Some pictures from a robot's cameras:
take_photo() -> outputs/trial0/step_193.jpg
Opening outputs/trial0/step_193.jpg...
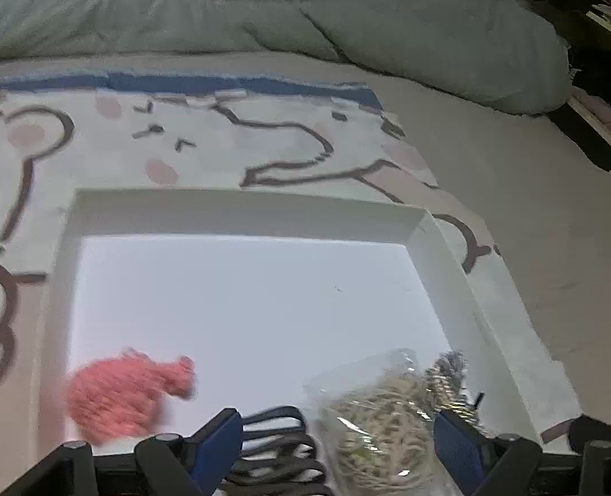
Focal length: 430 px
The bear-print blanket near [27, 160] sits 35.4 cm from the camera.
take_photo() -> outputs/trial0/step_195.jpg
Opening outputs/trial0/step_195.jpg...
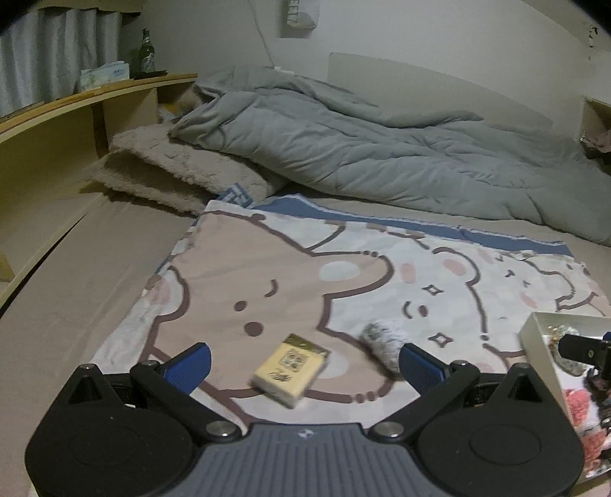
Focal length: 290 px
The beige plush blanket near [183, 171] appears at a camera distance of 54.4 cm.
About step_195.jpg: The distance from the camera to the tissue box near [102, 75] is 53.9 cm.
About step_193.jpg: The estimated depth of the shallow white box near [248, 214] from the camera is 35.2 cm.
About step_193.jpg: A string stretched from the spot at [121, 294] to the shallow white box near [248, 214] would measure 12.3 cm.
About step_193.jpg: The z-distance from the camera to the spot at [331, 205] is 37.0 cm.
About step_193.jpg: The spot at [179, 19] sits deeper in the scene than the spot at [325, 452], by 36.7 cm.
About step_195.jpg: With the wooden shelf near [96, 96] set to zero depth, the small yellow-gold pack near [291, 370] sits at -16.1 cm.
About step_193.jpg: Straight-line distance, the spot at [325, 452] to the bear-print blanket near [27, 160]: 38.2 cm.
